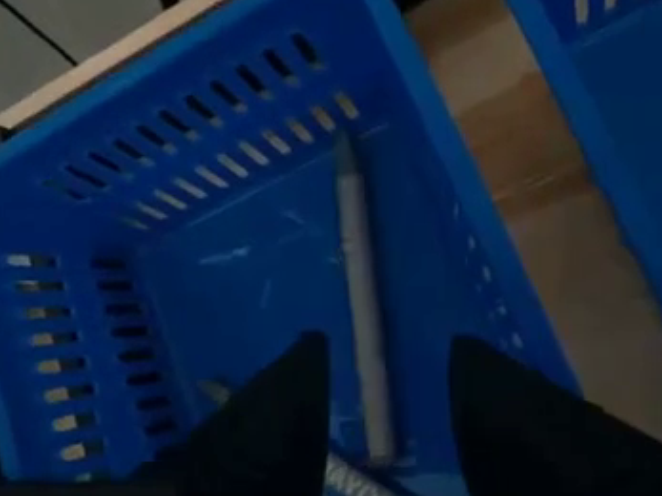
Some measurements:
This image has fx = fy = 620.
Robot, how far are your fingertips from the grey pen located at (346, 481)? The fingertips are 2.4 inches from the grey pen located at (346, 481).
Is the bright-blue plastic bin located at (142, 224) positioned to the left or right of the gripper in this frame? Left, I think.
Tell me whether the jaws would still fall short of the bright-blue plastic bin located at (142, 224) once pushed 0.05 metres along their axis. yep
